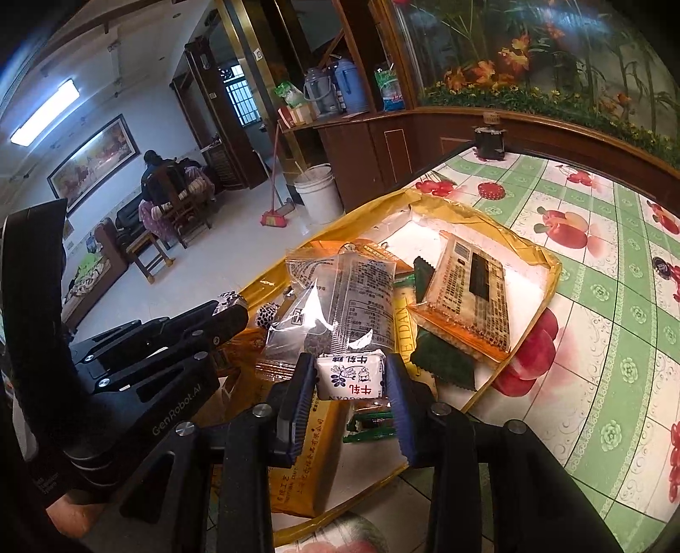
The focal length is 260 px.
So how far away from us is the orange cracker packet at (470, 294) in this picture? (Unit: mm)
Looks like 143 mm.

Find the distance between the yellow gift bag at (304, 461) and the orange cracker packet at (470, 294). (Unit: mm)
Close to 140 mm.

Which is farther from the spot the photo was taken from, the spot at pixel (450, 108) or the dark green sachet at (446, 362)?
My answer is the spot at pixel (450, 108).

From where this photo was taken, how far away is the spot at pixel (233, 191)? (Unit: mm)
I'd say 3595 mm.

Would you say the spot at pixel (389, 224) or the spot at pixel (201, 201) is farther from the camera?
The spot at pixel (201, 201) lies farther out.

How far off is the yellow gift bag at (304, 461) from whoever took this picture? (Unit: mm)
Roughly 131 mm.

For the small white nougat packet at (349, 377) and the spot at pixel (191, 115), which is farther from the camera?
It's the spot at pixel (191, 115).

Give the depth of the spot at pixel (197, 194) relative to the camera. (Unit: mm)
About 2599 mm from the camera.

